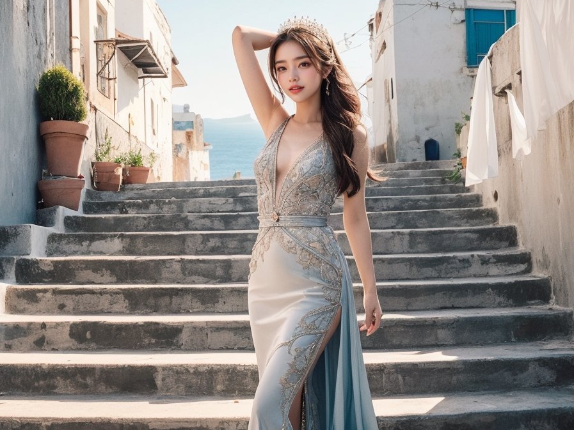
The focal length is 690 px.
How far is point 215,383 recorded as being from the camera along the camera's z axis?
12.3 feet

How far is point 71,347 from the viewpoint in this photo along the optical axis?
4166mm

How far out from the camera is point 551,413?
3404mm

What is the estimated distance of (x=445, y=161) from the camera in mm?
9322

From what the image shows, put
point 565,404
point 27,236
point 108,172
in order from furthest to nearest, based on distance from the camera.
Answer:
point 108,172 → point 27,236 → point 565,404

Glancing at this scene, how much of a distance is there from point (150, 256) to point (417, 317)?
2.22 meters

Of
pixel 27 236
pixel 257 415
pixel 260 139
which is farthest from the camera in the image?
pixel 260 139

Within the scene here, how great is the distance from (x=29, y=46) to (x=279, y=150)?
4.33m

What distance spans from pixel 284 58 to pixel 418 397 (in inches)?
81.1

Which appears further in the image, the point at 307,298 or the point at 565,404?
the point at 565,404

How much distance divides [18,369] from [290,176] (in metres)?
2.16

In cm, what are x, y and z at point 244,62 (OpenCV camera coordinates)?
(-17, -61, 271)

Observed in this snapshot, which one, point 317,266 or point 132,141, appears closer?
point 317,266

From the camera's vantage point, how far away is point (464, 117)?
1020 cm

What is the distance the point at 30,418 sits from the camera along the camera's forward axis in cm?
336

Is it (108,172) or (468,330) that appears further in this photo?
(108,172)

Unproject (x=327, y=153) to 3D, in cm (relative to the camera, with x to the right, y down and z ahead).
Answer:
(16, -24, 260)

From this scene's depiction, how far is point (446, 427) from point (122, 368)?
5.70 feet

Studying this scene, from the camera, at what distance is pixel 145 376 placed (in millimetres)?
3761

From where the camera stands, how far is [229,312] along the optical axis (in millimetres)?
4575

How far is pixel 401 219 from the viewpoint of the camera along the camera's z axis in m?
6.16

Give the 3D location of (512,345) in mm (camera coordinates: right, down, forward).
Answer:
(1366, 793, 4166)

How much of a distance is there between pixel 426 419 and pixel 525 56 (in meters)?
2.77
